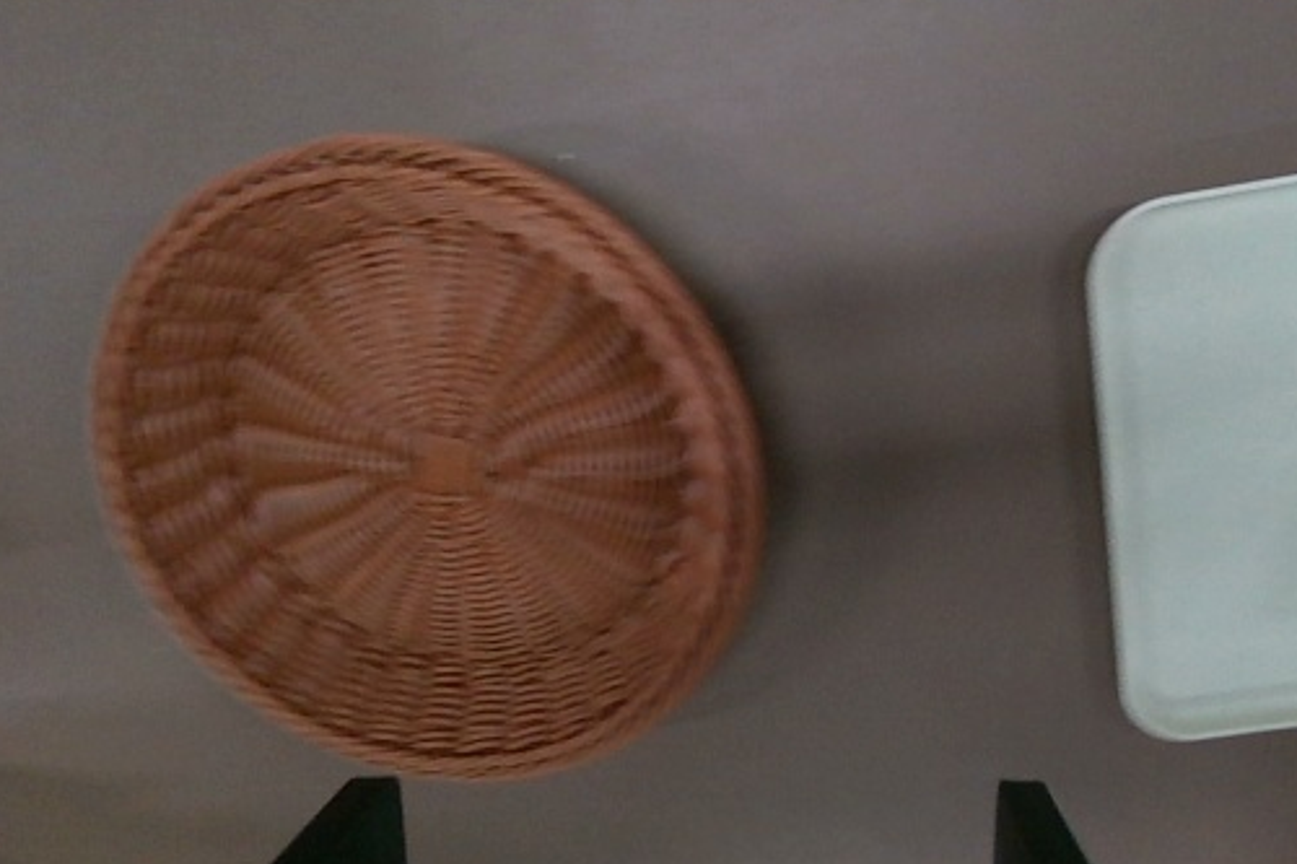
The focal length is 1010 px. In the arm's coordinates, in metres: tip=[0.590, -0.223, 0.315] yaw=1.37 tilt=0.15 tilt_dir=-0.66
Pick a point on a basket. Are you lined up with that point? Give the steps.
Basket: pixel (429, 457)
Where the gripper would land: (797, 384)
Gap right in the image ~ -0.172 m
Gap up in the image ~ -0.032 m
Image right, in the arm's axes = (cos(yaw), sin(yaw)) = (cos(1.37), sin(1.37)) = (0.199, 0.980)
Image up, in the arm's axes = (-sin(yaw), cos(yaw)) = (-0.980, 0.199)
Move = gap right * image right + gap up * image up = -0.172 * (0.199, 0.980) + (-0.032) * (-0.980, 0.199) = (-0.003, -0.175) m
Goal = tip + move = (0.590, -0.223) + (-0.003, -0.175) = (0.587, -0.398) m
Distance to move = sqrt((-0.003)**2 + (-0.175)**2) = 0.175 m
Lined up (within 0.02 m)? 0.175 >= 0.02, so no
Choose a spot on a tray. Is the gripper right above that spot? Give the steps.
Tray: pixel (1243, 437)
Where the gripper would land: (797, 384)
Gap right in the image ~ 0.204 m
Gap up in the image ~ -0.024 m
Image right, in the arm's axes = (cos(yaw), sin(yaw)) = (cos(1.37), sin(1.37)) = (0.199, 0.980)
Image up, in the arm's axes = (-sin(yaw), cos(yaw)) = (-0.980, 0.199)
Move = gap right * image right + gap up * image up = 0.204 * (0.199, 0.980) + (-0.024) * (-0.980, 0.199) = (0.064, 0.195) m
Goal = tip + move = (0.590, -0.223) + (0.064, 0.195) = (0.654, -0.028) m
Distance to move = sqrt(0.064**2 + 0.195**2) = 0.205 m
Lined up (within 0.02 m)? 0.205 >= 0.02, so no
